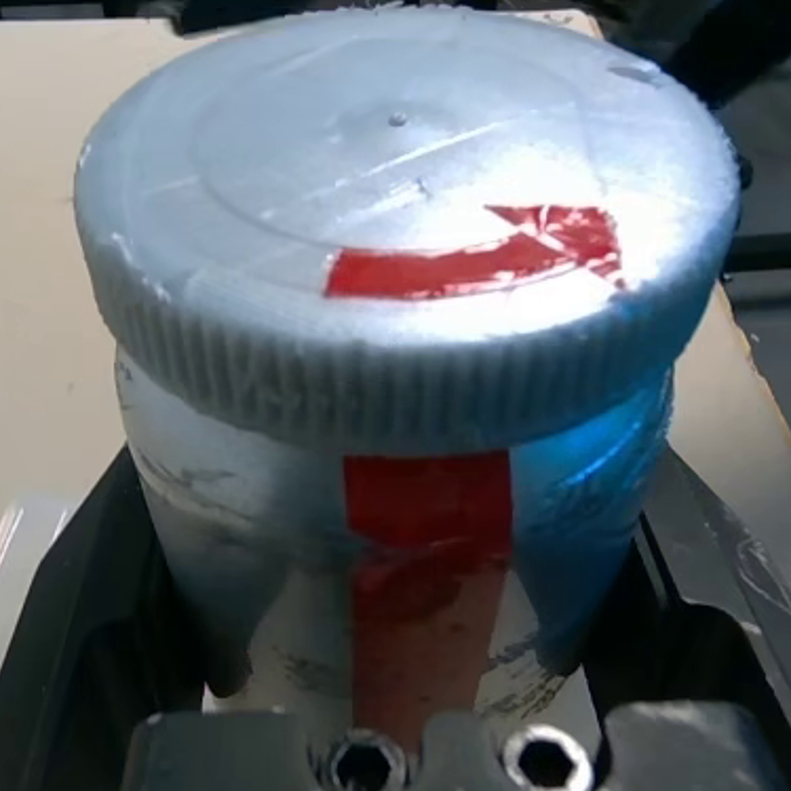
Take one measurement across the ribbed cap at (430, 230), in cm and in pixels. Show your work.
Real span ≈ 5.0 cm
Edges: (81, 230), (730, 230)
Span in the image = 730 - 81 = 649 px
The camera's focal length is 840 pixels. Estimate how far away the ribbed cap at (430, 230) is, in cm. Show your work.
Distance = focal length × real span / span in the image = 840 × 5.0 / 649 = 6.5 cm
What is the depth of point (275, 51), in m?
0.08
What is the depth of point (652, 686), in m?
0.08
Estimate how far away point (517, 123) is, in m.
0.07
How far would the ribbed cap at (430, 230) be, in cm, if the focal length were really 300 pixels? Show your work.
Distance = focal length × real span / span in the image = 300 × 5.0 / 649 = 2.3 cm
